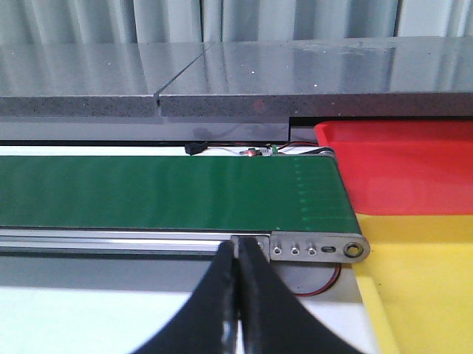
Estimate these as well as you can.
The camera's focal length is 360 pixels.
> Robot, how far up or down in your own frame do you need to shift to line up with the yellow tray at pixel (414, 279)? Tell me briefly.
5.8 in down in the wrist view.
> How far left or right should I steer the arm to line up with the yellow tray? Tell me briefly.
6.5 in right to line up with the yellow tray.
> How far ahead along the tool axis is the yellow tray from the TCP? Tell me briefly.
7.4 in forward.
